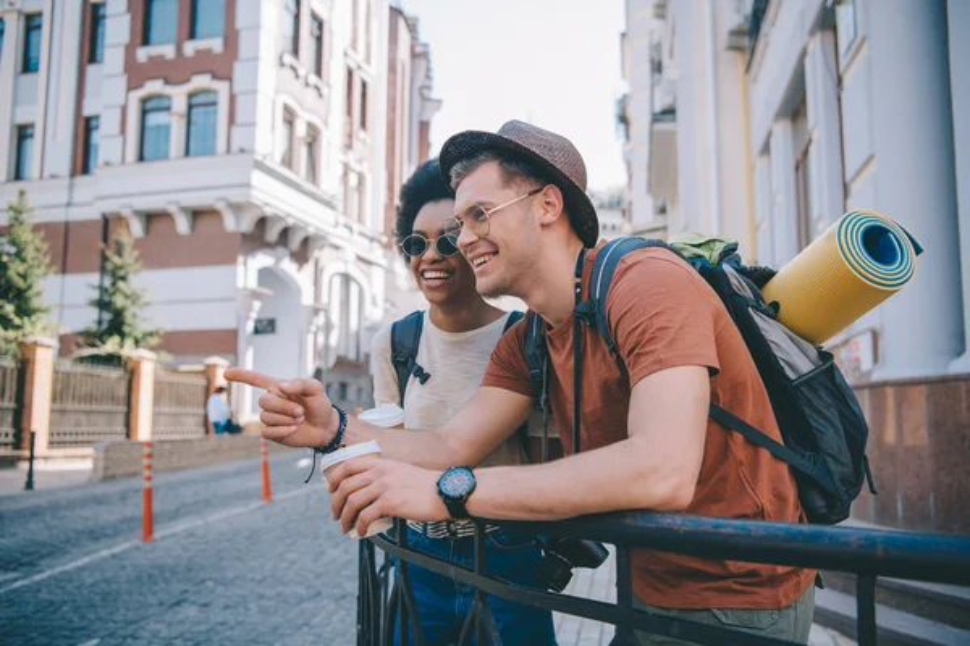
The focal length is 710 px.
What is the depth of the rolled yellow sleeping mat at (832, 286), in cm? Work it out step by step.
Edge pixels: (787, 328), (904, 228)
Actual size ≈ 32.2 cm
Size in the image = √((904 - 787)² + (328 - 228)²) = 154 px
Distance from the camera = focal length × actual size / size in the image = 710 × 32.2 / 154 = 148.5 cm
